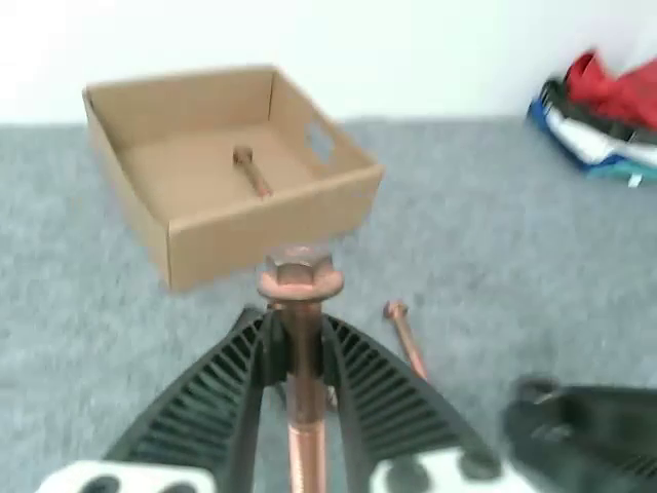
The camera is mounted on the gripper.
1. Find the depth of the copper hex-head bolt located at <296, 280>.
11.3 cm
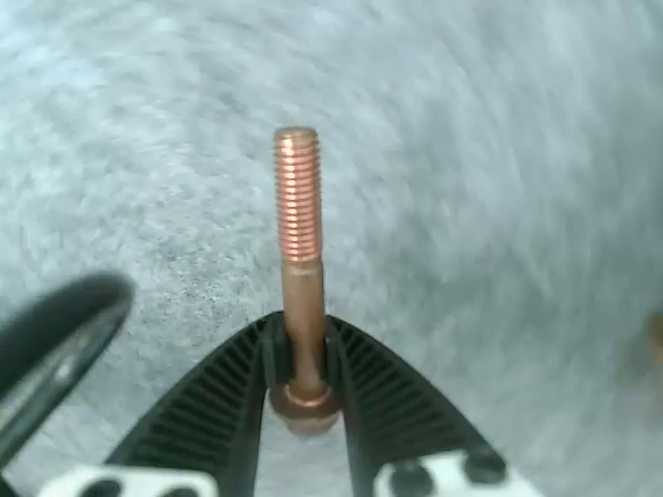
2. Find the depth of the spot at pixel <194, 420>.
8.9 cm
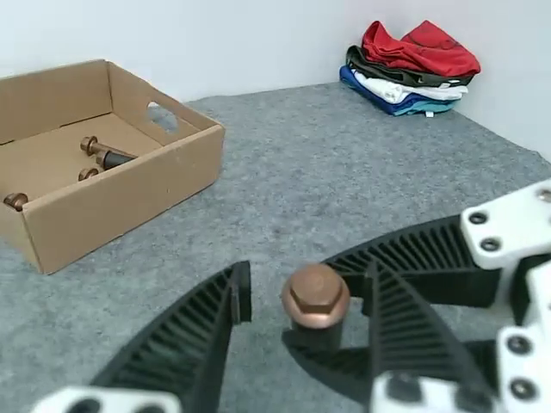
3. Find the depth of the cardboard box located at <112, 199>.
30.5 cm
